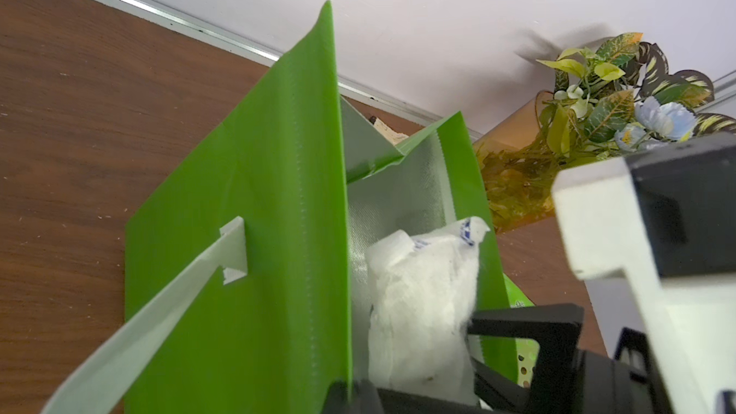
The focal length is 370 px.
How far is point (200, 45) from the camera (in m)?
0.45
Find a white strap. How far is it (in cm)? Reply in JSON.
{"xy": [90, 392], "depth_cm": 10.2}
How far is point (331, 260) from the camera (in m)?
0.11
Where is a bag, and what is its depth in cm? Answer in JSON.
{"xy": [294, 167], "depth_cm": 12.6}
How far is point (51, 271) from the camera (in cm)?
28.7
